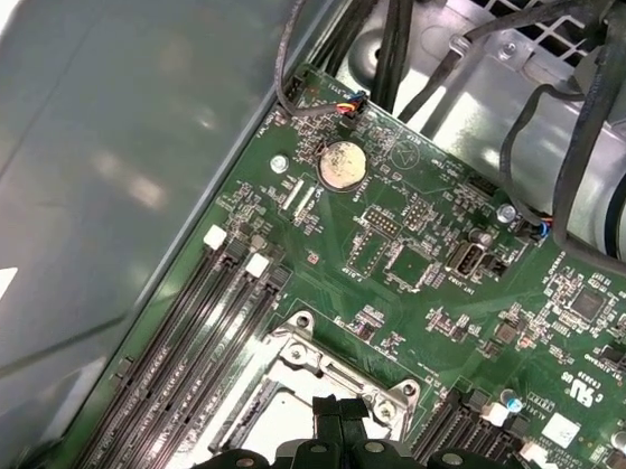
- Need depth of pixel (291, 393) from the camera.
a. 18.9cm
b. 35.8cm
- a
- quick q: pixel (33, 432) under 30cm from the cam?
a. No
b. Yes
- b
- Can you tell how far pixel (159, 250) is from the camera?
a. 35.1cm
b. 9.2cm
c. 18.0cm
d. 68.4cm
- c
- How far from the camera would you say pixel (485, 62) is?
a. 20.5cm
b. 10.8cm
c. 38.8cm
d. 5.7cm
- a
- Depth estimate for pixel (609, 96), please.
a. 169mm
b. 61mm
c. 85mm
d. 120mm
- d
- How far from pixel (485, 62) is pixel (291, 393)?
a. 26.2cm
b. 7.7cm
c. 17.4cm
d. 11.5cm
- c
